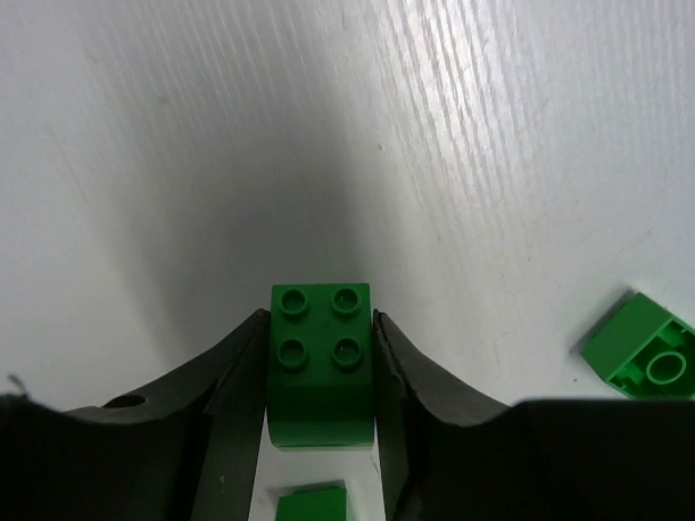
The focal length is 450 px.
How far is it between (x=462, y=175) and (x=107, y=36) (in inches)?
4.77

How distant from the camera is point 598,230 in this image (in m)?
0.158

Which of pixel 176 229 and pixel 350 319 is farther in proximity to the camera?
pixel 176 229

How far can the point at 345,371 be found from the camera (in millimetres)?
128

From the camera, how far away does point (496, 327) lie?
0.172m

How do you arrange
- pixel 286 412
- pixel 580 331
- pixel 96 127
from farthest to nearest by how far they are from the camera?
pixel 580 331 → pixel 96 127 → pixel 286 412

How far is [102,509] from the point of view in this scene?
0.047m

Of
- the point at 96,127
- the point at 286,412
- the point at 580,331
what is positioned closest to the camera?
the point at 286,412

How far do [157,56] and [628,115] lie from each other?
151 millimetres

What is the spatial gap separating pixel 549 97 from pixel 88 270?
17.3 centimetres

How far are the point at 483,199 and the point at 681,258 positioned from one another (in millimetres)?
78

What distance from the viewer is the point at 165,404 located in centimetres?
7.1

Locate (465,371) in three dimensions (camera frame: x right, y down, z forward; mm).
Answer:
(48, 45, 179)

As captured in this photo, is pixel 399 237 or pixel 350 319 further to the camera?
pixel 399 237

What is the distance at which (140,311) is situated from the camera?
0.561 feet

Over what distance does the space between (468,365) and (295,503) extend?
0.098m

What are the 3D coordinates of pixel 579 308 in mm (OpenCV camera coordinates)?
(88, 18, 169)

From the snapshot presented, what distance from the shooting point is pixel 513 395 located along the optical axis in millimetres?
183

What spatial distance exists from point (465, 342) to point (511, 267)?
0.035 metres

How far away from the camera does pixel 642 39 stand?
0.137 meters

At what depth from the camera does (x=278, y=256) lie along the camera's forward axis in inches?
6.40

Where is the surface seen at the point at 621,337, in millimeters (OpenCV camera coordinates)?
(98, 27, 158)

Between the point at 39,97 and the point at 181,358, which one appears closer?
the point at 39,97
